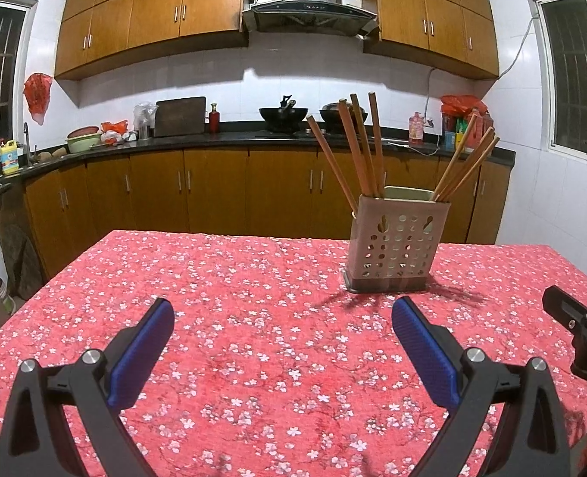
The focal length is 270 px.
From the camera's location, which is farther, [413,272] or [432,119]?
[432,119]

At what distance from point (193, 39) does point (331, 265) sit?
1769 mm

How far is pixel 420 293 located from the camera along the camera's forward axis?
0.367 m

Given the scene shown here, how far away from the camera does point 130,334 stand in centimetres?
7.5

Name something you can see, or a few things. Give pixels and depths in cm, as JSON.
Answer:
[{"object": "table", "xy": [121, 291], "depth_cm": 33.1}, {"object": "holder", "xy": [394, 243], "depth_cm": 33.9}]

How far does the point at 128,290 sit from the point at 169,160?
124.7 cm

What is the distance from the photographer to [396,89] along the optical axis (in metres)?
1.747

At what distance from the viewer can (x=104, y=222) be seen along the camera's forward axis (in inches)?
58.59

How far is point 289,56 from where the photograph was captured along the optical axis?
1.628m

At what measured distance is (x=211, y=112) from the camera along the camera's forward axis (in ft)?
5.619

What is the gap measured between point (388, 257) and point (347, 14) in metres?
1.629

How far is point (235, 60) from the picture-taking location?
1.620 m

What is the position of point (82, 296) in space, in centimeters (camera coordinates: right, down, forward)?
(-31.5, 9.2, 29.9)

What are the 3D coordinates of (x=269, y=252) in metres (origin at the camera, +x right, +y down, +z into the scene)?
(-0.043, 0.025, 0.472)

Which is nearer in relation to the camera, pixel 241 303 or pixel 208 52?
pixel 241 303

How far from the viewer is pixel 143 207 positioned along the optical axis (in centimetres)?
146.6

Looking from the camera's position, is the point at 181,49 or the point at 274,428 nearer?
the point at 274,428

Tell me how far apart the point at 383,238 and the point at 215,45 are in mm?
1907
